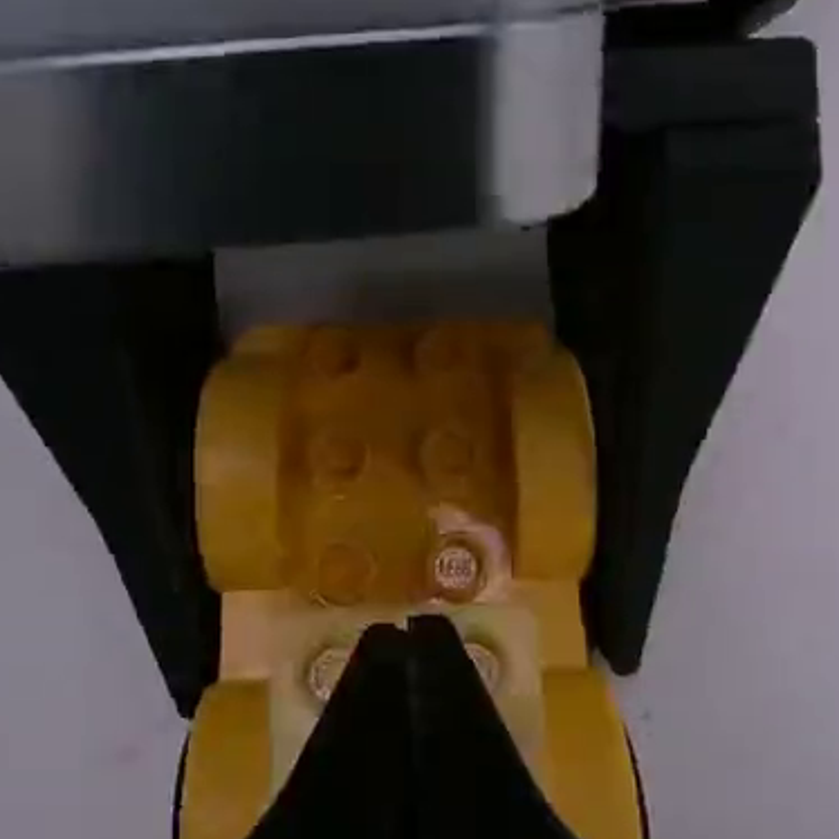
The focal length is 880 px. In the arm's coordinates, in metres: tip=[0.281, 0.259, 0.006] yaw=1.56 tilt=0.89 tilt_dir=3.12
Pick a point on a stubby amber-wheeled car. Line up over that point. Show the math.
Stubby amber-wheeled car: at (393, 508)
Where the gripper would land: (412, 698)
Error right in the picture ≈ -0.002 m
Error up in the picture ≈ 0.021 m
Picture right, in the arm's axes = (cos(yaw), sin(yaw)) = (cos(1.56), sin(1.56)) = (0.011, 1.000)
Picture up, in the arm's axes = (-sin(yaw), cos(yaw)) = (-1.000, 0.011)
Move = error right × picture right + error up × picture up = -0.002 × (0.011, 1.000) + 0.021 × (-1.000, 0.011) = (-0.021, -0.002) m
New position = tip + move = (0.281, 0.259) + (-0.021, -0.002) = (0.260, 0.257) m
Length of the move = √((-0.021)² + (-0.002)²) = 0.021 m
Already lined up (within 0.02 m)? 0.021 ≥ 0.02, so no
